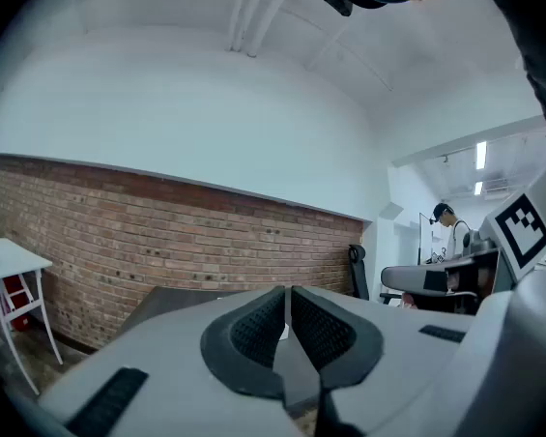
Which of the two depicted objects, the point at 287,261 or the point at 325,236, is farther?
the point at 325,236

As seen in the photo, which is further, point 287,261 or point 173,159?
point 287,261

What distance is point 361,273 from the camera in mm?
1160

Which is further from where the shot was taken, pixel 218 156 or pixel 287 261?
pixel 287 261

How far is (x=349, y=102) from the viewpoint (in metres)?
1.50

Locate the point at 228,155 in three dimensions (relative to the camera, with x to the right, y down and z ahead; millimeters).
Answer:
(-285, -396, 863)

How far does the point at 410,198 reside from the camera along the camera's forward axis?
1932mm

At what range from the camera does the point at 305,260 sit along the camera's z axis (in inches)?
46.66

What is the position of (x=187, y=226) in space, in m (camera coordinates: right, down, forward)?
(-0.543, 0.054, 0.874)

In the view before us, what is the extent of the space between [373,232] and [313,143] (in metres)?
1.14

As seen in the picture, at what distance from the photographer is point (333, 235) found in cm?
133.0

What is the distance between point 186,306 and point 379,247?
174.1 cm

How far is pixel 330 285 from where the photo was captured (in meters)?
1.27

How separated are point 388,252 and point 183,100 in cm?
241.4

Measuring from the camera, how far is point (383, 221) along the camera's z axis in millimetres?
1403

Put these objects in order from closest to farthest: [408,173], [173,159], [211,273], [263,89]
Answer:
[173,159] → [211,273] → [263,89] → [408,173]

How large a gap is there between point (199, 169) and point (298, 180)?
26.40 inches

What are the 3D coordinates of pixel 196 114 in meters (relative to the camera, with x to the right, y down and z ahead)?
(-0.515, -0.675, 0.786)

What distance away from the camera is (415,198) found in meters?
2.04

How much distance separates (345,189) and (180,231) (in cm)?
136.9

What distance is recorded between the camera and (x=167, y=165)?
722 mm

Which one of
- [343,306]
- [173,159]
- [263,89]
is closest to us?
[343,306]

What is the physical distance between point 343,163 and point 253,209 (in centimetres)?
97.6
